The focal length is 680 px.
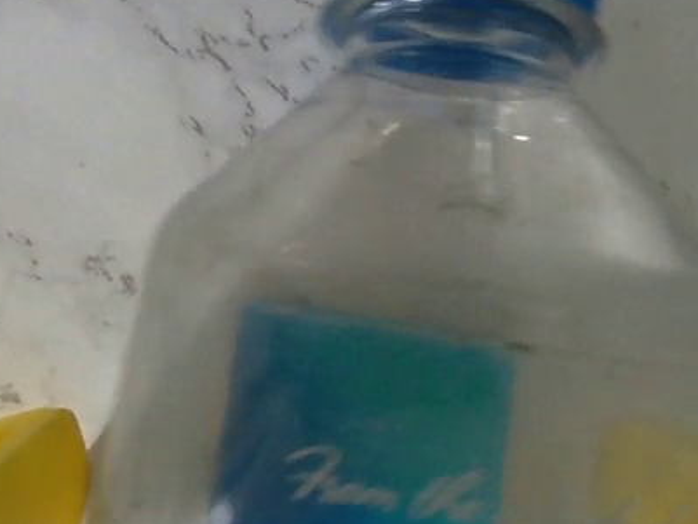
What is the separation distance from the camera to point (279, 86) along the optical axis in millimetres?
102

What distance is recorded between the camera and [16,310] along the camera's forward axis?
93 millimetres

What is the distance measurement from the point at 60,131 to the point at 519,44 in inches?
2.53

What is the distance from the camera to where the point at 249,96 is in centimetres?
10.1

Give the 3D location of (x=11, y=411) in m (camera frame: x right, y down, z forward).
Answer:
(-0.046, 0.020, 0.092)

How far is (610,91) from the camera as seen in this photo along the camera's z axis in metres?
0.11

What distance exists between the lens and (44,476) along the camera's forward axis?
84 millimetres

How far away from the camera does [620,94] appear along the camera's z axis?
0.368 feet

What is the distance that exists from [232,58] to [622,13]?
0.07 meters

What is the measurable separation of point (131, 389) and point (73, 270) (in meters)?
0.02

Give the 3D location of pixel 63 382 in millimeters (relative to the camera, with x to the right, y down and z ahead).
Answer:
(-39, 16, 93)

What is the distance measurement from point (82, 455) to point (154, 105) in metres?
0.05

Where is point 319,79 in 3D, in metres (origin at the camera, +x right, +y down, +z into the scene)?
(-0.005, -0.028, 0.103)

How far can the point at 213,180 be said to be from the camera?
0.324ft

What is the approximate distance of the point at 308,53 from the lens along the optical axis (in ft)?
0.34

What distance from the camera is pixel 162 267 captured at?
0.10 m

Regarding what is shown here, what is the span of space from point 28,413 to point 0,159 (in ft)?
0.12

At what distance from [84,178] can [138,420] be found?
0.114 feet
